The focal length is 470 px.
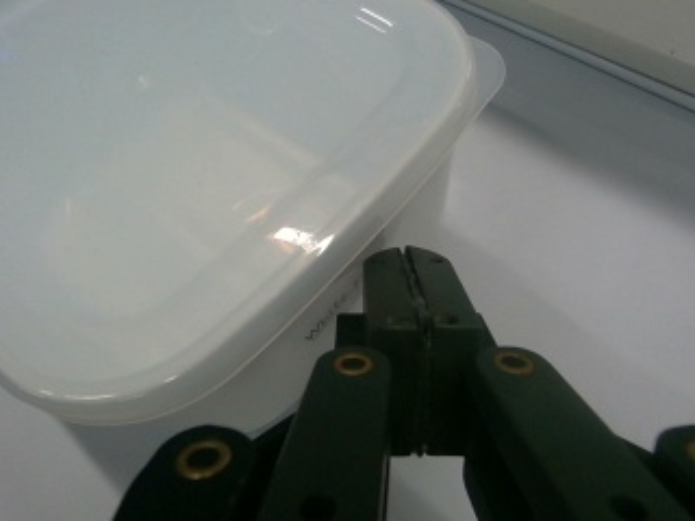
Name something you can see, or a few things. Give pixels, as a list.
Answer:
- lid [163, 172]

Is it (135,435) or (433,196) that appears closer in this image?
(135,435)

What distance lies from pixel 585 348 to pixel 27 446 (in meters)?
0.162

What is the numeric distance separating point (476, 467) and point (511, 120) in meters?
0.134

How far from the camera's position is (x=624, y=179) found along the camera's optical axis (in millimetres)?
153

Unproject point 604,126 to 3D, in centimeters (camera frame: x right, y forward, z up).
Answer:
(9.1, 16.3, 4.7)

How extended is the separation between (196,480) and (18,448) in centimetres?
11.9

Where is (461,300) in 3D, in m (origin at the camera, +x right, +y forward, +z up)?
(0.021, 0.086, -0.007)

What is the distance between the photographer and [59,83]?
0.139m

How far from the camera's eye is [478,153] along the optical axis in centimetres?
16.5

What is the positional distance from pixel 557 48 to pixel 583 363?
0.406 feet

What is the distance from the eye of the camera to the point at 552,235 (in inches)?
5.78

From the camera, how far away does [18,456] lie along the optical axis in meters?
0.137

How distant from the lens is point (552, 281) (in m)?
0.140

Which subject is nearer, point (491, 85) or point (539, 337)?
point (539, 337)

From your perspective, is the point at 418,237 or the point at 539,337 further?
the point at 418,237

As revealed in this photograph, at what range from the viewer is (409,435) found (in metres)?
0.078

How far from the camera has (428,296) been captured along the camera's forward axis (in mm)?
88
